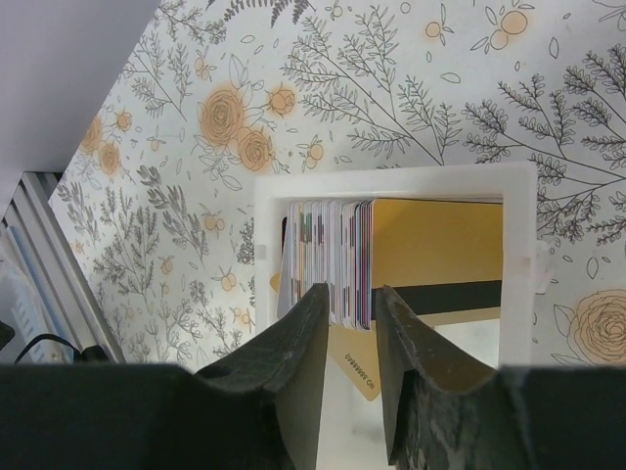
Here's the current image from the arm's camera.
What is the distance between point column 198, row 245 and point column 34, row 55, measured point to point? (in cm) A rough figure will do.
22
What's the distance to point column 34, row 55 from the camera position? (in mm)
376
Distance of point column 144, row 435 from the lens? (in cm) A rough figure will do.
3
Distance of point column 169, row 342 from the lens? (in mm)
359
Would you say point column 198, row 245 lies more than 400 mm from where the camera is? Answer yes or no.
No.
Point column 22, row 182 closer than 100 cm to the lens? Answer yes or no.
Yes.
